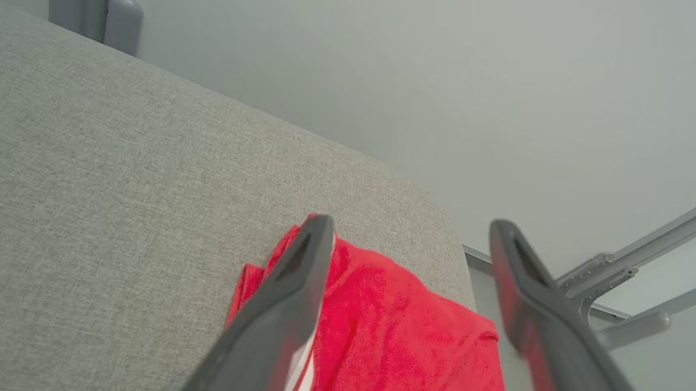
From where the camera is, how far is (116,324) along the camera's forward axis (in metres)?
0.198

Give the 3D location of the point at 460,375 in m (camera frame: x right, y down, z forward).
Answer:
(0.073, 0.118, 0.249)

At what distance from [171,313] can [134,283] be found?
0.077 ft

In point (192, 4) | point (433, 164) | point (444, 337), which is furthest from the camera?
point (433, 164)

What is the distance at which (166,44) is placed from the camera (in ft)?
1.972

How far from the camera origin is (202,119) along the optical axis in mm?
305

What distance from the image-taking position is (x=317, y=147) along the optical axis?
1.147 feet

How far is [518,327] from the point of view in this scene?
78 mm

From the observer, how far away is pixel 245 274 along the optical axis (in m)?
0.236

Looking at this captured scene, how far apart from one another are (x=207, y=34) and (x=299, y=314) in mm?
584

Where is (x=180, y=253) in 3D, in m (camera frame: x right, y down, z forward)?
(-0.090, 0.032, 0.233)

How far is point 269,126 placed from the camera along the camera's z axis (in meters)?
0.338

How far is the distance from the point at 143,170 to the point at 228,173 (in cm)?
5.0

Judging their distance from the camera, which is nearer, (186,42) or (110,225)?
(110,225)

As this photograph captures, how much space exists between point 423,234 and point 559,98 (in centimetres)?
40.5

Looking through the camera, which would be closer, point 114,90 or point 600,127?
point 114,90

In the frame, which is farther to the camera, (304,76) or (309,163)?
(304,76)

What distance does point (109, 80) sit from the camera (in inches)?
11.27

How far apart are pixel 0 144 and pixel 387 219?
24.2 cm

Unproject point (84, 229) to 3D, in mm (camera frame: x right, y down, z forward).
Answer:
(-130, 17, 218)

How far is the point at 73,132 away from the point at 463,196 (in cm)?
66.6

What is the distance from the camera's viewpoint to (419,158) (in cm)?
71.9

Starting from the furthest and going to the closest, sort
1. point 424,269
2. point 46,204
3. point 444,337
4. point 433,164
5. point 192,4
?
point 433,164
point 192,4
point 424,269
point 444,337
point 46,204
